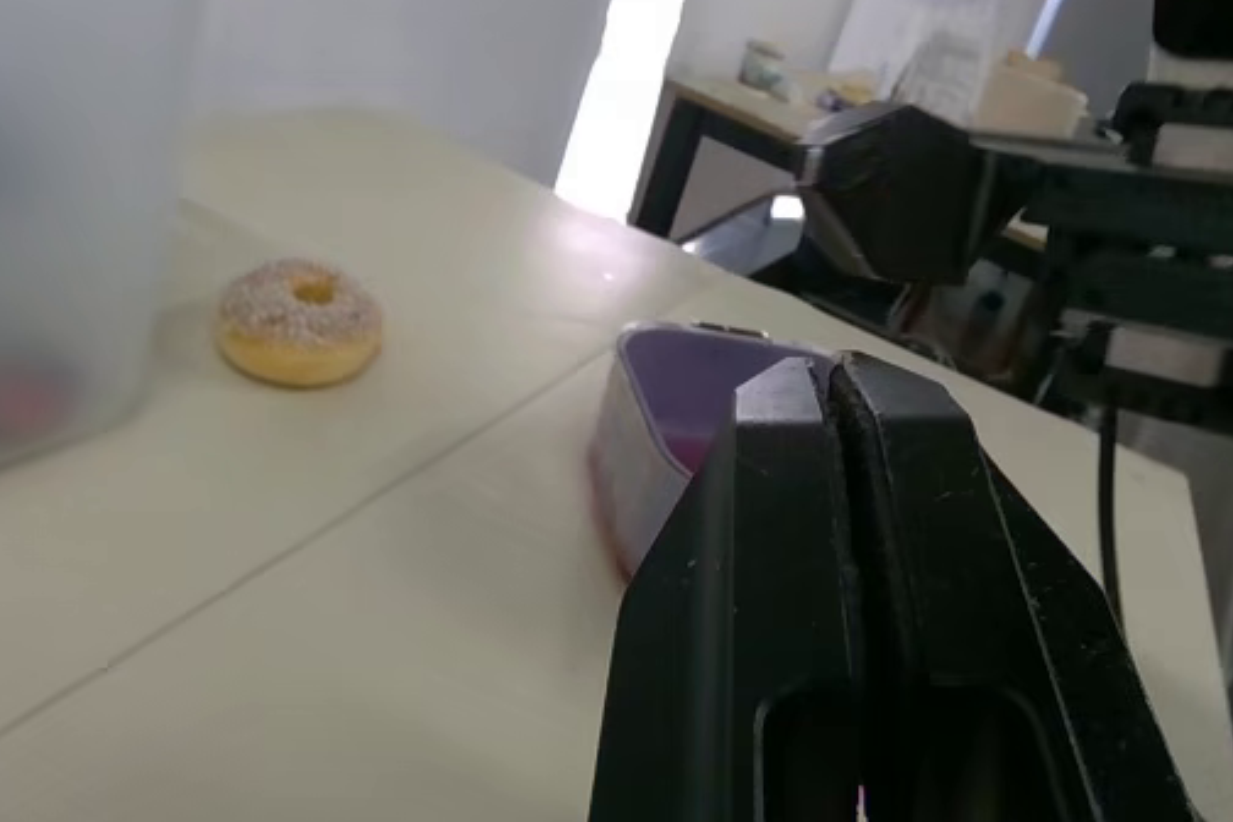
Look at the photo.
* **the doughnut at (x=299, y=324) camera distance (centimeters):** 45.4
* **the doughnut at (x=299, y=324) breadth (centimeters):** 7.7
